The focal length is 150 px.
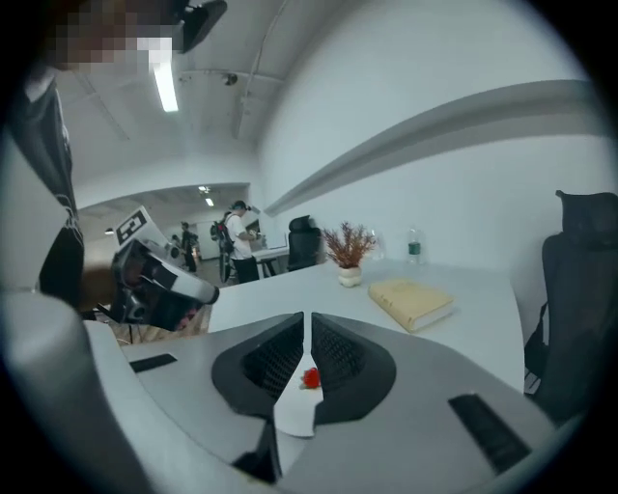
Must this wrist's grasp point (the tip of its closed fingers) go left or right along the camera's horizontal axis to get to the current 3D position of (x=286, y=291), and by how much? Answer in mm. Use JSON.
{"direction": "left", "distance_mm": 94}

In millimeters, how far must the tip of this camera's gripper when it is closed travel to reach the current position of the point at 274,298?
504

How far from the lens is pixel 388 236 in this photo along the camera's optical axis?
2.864ft

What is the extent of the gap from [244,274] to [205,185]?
1.96 metres

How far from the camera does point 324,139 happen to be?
999mm

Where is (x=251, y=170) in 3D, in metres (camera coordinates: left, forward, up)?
(1.188, 2.704, 1.526)

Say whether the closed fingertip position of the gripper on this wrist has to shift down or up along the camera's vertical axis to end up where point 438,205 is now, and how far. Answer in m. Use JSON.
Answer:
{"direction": "up", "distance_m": 0.251}

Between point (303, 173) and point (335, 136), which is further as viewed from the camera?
point (303, 173)

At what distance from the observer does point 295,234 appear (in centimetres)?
172.8

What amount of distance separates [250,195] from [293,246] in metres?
1.79

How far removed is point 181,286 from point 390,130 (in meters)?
0.97

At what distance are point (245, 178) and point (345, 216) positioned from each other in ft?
7.97

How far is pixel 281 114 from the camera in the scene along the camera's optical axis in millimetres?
1527

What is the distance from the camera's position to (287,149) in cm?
155.1

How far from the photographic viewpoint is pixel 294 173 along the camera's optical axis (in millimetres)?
1489

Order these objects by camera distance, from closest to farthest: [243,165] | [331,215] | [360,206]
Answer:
[360,206] → [331,215] → [243,165]

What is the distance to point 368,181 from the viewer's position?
92.8 cm

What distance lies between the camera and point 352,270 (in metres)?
0.57

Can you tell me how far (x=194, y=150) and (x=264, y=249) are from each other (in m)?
2.42

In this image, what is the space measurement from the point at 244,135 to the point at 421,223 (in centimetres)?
332.0

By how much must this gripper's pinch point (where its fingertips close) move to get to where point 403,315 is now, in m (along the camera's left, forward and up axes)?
(-0.229, 0.184, -0.117)

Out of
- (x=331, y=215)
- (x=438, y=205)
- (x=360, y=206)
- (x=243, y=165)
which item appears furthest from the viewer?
(x=243, y=165)

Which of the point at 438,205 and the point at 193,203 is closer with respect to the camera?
the point at 438,205

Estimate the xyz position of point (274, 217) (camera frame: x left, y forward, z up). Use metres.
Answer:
(0.675, 2.779, 0.522)

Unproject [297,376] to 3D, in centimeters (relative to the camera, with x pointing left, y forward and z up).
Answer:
(2.0, 20.4, -23.4)

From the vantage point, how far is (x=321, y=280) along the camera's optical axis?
71.4 cm

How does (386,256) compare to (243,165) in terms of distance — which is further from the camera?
(243,165)
